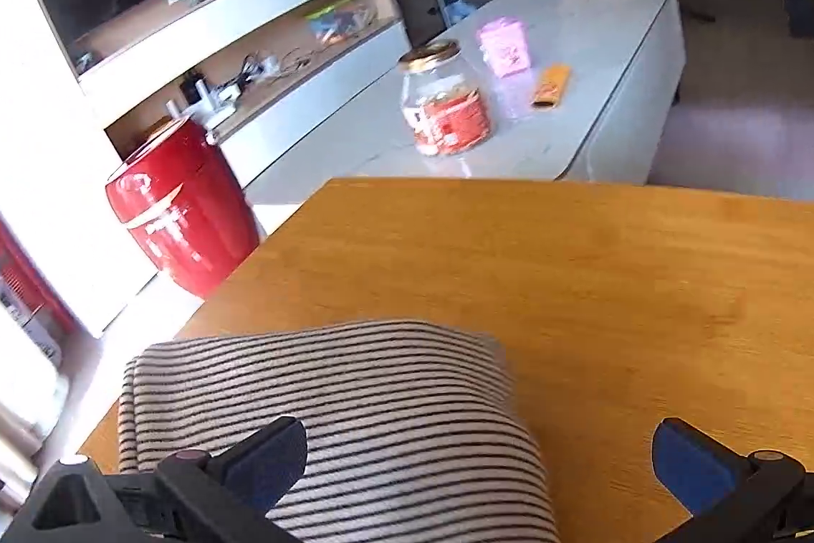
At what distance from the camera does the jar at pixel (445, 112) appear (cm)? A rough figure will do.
68 centimetres
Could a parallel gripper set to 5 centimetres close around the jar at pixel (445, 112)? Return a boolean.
false
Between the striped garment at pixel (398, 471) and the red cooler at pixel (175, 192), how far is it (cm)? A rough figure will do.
90 centimetres
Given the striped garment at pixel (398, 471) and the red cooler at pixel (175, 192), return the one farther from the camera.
the red cooler
